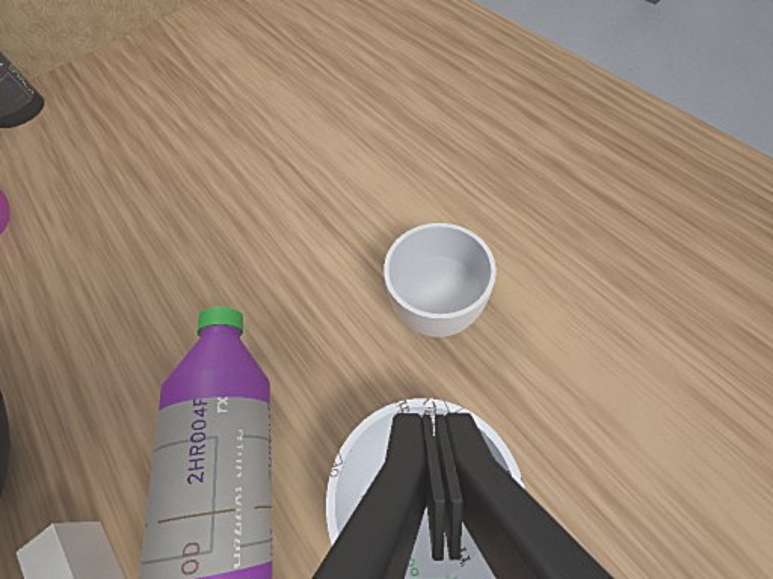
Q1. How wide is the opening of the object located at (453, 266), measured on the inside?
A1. about 2.8in

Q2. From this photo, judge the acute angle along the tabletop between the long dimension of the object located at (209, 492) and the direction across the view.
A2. about 81 deg

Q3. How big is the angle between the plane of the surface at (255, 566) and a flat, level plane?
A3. about 68 deg

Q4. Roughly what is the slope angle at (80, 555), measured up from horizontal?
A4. about 90 deg

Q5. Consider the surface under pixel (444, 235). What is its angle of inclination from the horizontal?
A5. about 88 deg

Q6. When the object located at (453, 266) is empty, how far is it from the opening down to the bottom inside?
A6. about 1.5in

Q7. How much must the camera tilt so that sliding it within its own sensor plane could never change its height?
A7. about 28 deg

